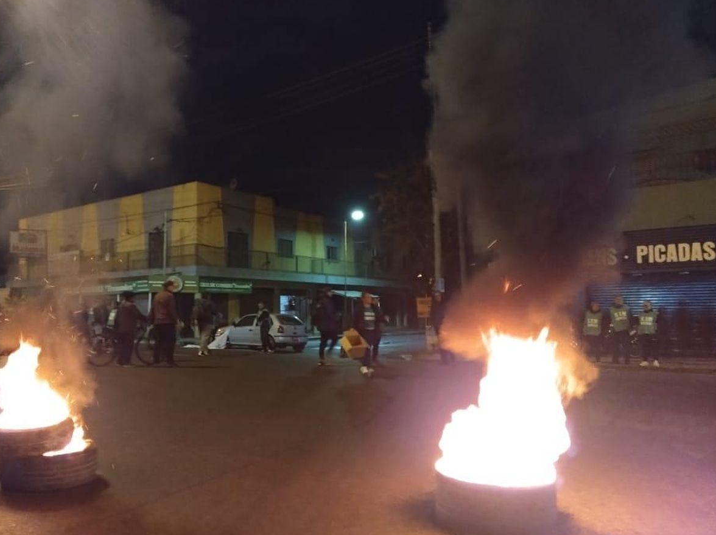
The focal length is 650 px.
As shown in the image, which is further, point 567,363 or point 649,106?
point 567,363

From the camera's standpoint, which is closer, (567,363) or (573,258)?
(573,258)

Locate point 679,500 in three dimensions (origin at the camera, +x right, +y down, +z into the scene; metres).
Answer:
(2.30, 1.67, 4.72)

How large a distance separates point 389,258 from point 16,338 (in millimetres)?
35128

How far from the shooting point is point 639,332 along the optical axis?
15001mm

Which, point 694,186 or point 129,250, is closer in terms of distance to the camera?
point 694,186

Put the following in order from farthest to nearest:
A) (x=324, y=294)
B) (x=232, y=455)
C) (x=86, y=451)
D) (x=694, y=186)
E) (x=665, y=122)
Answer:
(x=694, y=186) → (x=324, y=294) → (x=665, y=122) → (x=232, y=455) → (x=86, y=451)

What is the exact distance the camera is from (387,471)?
5.39 m

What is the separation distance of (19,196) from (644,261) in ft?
56.4

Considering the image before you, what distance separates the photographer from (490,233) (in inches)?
212

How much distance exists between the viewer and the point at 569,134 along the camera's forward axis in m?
4.91

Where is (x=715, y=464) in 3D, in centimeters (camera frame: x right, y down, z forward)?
(310, 171, 576)

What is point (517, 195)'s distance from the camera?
511 centimetres

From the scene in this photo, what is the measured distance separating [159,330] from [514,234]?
9762mm

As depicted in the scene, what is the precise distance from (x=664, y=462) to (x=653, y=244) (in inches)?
496

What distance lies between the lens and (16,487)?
4574 mm

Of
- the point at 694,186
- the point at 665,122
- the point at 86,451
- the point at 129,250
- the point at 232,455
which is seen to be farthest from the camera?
the point at 129,250

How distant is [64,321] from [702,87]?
1047cm

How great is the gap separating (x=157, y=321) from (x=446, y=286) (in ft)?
25.8

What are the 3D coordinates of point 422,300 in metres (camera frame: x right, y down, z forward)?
(2.04, 1.07, 20.60)

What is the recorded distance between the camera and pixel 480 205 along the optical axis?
5439 mm

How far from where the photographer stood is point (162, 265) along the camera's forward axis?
32930mm

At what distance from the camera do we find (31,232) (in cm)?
1940
